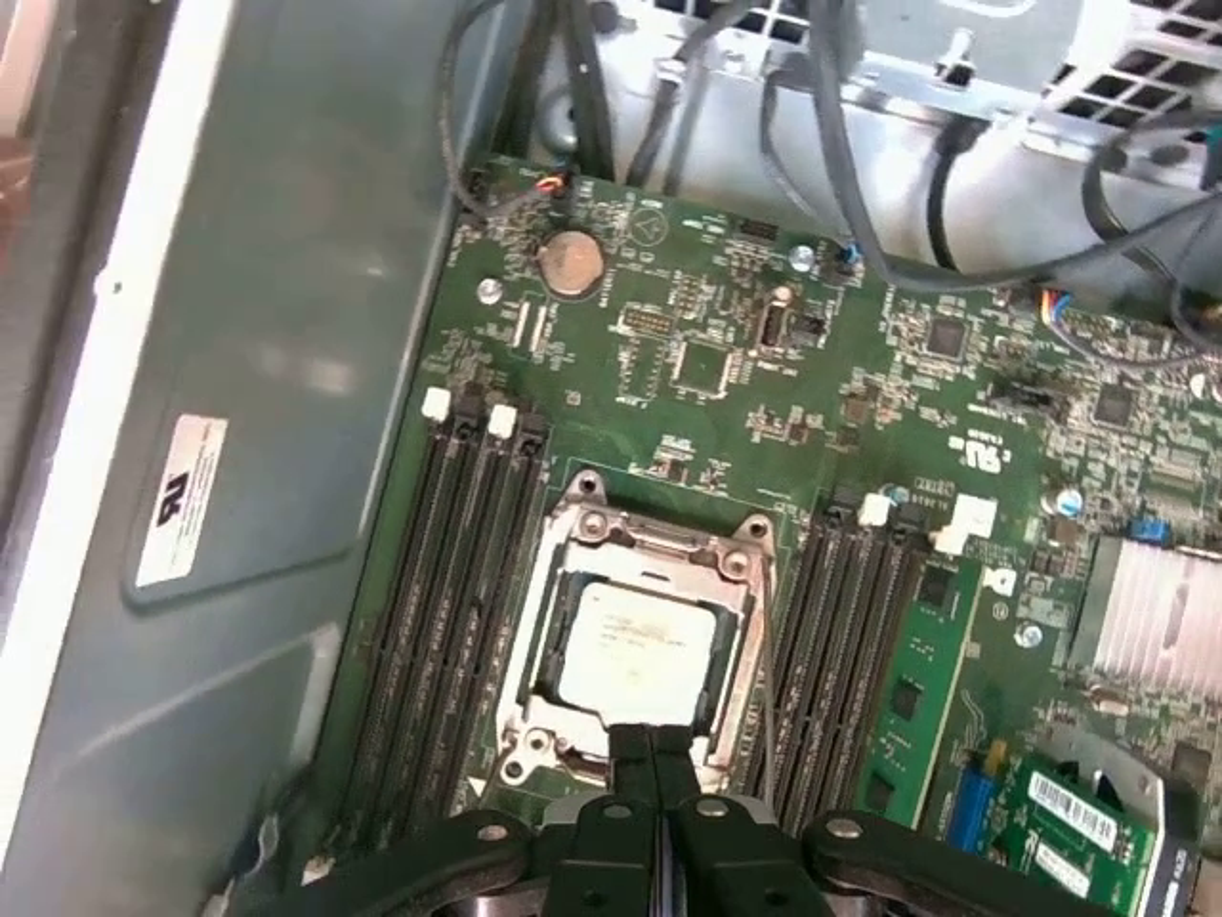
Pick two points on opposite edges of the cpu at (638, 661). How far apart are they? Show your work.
Physical size ≈ 4.5 cm
Endpoints: (565, 644), (706, 678)
Size in pixels = √((706 − 565)² + (678 − 644)²) = 145 px
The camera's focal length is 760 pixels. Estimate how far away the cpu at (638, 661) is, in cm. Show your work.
Depth = focal length × physical size ÷ size in pixels = 760 × 4.5 ÷ 145 = 23.6 cm
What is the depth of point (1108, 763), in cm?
19.1
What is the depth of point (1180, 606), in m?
0.231
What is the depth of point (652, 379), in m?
0.243
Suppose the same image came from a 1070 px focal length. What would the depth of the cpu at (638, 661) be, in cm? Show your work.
Depth = focal length × physical size ÷ size in pixels = 1070 × 4.5 ÷ 145 = 33.2 cm
